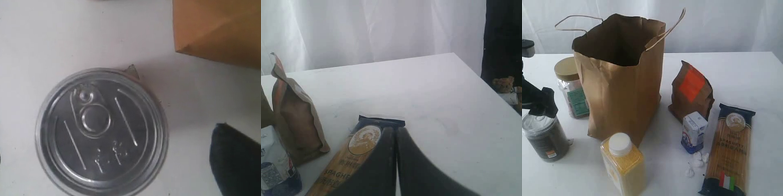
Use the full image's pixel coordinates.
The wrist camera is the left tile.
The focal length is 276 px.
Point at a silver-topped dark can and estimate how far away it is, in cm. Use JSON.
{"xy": [101, 136], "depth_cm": 15.4}
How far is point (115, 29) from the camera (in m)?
0.28
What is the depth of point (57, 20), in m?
0.28
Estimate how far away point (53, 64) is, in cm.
27.9
